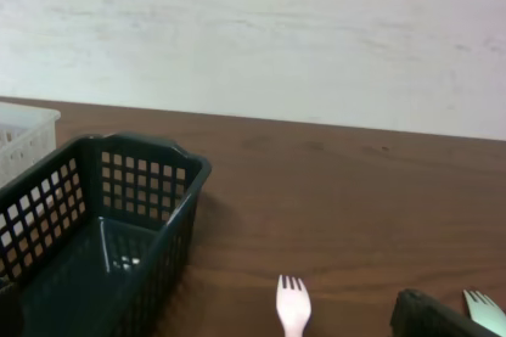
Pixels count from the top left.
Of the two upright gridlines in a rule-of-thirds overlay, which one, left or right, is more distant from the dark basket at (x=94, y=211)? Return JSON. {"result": "right"}
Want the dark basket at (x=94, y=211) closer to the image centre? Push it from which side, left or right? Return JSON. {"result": "left"}
